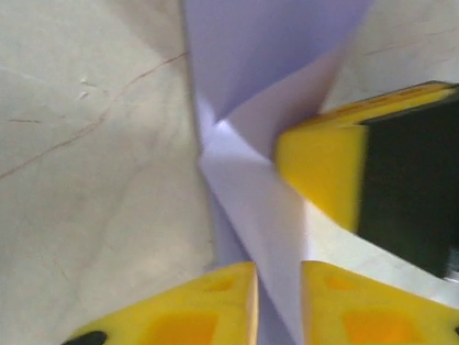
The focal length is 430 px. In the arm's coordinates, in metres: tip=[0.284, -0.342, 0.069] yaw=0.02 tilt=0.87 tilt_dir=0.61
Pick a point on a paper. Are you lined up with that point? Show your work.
Paper: pixel (258, 43)
Spot straight below the gripper: (158, 237)
Gap right in the picture ≈ 0.037 m
Gap up in the picture ≈ 0.061 m
Picture right, in the arm's axes = (cos(yaw), sin(yaw)) = (cos(0.02), sin(0.02)) = (1.000, 0.020)
Picture up, in the arm's axes = (-sin(yaw), cos(yaw)) = (-0.020, 1.000)
Move = gap right · picture right + gap up · picture up = 0.037 · (1.000, 0.020) + 0.061 · (-0.020, 1.000) = (0.036, 0.062) m
New position = tip + move = (0.284, -0.342) + (0.036, 0.062) = (0.320, -0.280) m
Length of the move = √(0.036² + 0.062²) = 0.072 m
Lined up (within 0.02 m)? 0.072 ≥ 0.02, so no
